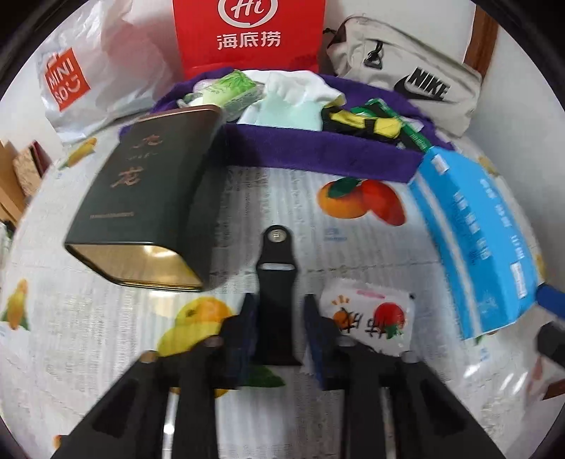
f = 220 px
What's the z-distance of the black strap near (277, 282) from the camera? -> 13.5 centimetres or so.
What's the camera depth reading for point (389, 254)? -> I'd estimate 15.0 centimetres.
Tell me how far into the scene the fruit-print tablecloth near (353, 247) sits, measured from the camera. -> That's 15.1 centimetres.
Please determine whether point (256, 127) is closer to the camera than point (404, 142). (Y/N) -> Y
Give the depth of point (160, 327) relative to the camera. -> The camera is 11.4 centimetres from point (160, 327).
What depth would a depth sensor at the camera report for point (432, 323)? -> The camera is 12.2 centimetres from point (432, 323).
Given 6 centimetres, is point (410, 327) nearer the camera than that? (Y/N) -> N
